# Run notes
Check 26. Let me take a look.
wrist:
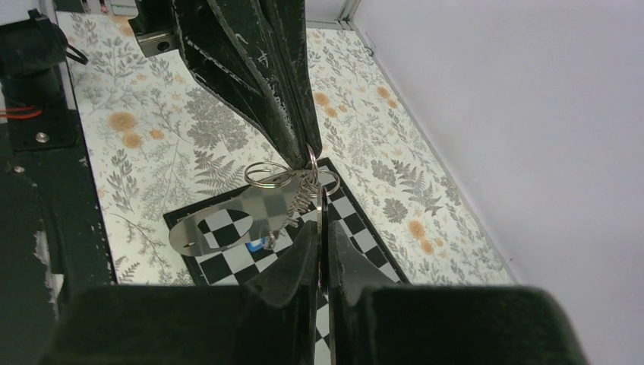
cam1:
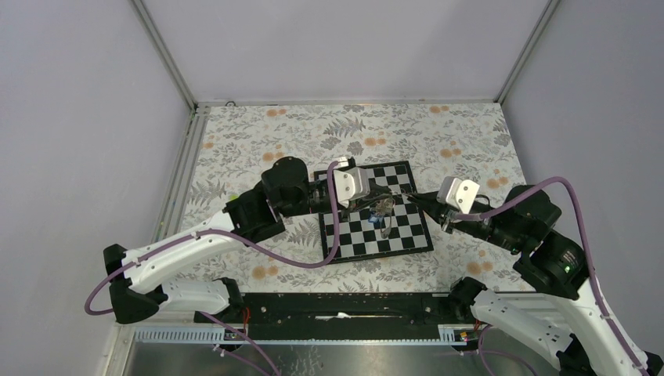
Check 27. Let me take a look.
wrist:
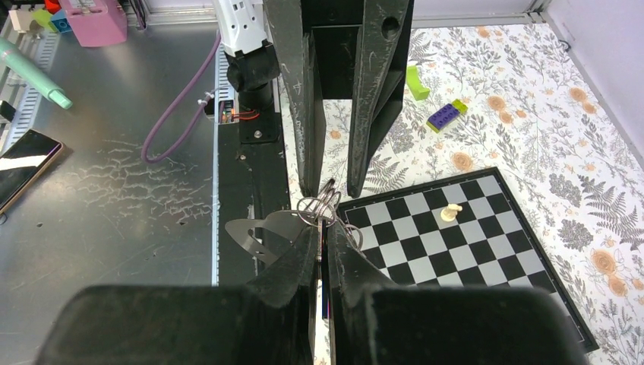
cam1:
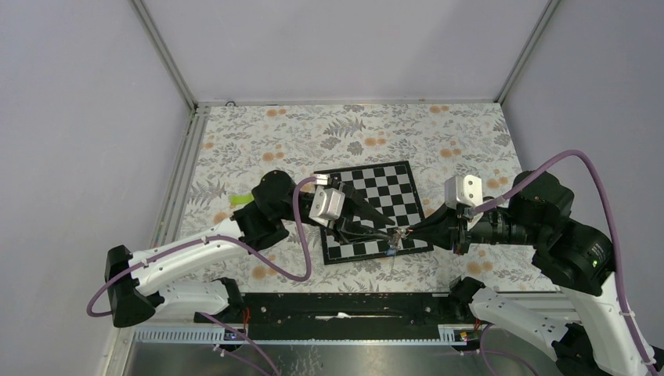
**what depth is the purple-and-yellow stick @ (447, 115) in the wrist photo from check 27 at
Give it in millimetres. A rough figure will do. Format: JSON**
{"value_mm": 654}

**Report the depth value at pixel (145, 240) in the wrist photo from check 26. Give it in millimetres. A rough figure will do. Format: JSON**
{"value_mm": 460}

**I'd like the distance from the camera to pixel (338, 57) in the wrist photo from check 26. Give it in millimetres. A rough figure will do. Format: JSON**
{"value_mm": 863}

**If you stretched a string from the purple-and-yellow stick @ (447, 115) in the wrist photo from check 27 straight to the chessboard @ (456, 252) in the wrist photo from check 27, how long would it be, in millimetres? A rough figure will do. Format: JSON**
{"value_mm": 279}

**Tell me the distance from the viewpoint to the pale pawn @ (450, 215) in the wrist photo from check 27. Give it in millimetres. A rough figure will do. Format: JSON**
{"value_mm": 540}

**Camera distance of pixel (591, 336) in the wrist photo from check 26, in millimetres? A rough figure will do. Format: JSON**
{"value_mm": 643}

